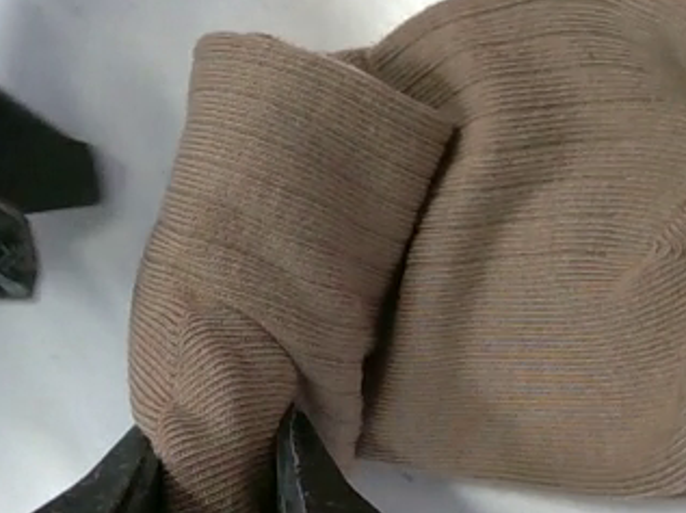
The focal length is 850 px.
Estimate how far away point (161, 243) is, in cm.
13.0
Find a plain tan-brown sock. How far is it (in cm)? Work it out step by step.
Position in the image: (574, 234)
Edge pixels: (448, 1), (555, 488)
Size in pixels = √((555 − 448)² + (488 − 1)²) = 499 px
Actual size ≈ 7.8 cm
Distance = focal length × actual size / size in pixels = 850 × 7.8 / 499 = 13.3 cm
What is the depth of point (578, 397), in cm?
12.4
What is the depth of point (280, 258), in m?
0.128
